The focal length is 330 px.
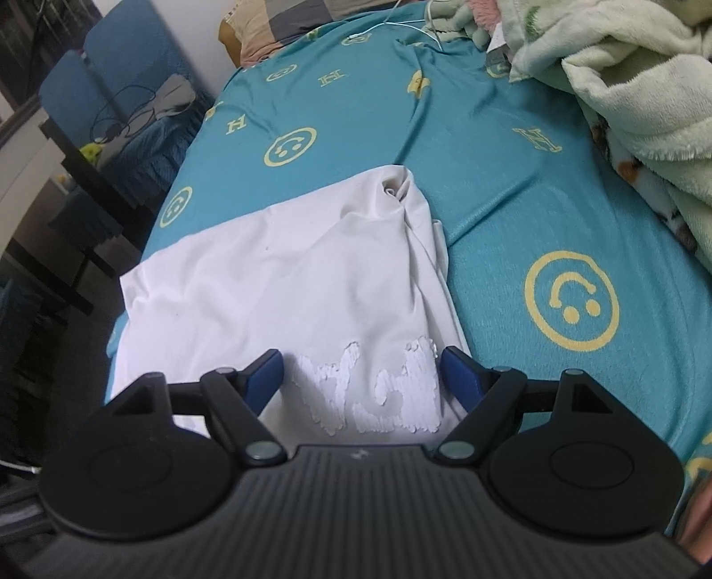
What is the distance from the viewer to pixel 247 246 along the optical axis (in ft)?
0.79

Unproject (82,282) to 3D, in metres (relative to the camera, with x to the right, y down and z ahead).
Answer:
(-1.508, 0.029, 1.319)

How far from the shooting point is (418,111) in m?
0.34

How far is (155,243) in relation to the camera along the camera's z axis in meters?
0.41

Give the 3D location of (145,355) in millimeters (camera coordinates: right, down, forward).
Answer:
(-155, 56, 196)

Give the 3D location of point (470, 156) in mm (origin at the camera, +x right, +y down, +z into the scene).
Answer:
(103, -115, 289)

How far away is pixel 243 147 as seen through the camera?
1.488 ft

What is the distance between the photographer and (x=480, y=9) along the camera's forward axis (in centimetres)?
37.1

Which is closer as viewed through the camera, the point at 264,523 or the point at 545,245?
the point at 264,523

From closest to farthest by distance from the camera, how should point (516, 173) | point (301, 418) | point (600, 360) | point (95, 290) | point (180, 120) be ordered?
point (301, 418), point (600, 360), point (516, 173), point (180, 120), point (95, 290)

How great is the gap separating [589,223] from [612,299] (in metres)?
0.07

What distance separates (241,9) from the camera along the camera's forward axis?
2.468ft

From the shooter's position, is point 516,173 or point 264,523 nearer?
point 264,523

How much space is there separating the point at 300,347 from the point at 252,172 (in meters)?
0.32

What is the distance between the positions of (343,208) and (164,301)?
0.17 meters

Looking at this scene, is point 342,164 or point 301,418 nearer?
point 301,418

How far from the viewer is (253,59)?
757 millimetres

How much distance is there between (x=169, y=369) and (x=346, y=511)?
18.9 cm

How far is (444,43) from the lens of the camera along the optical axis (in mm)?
512

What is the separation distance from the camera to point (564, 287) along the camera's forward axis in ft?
0.63

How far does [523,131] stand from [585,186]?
4.10 inches

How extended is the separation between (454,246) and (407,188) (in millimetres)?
54

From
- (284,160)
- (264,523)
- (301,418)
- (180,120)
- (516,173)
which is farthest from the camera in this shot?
(180,120)
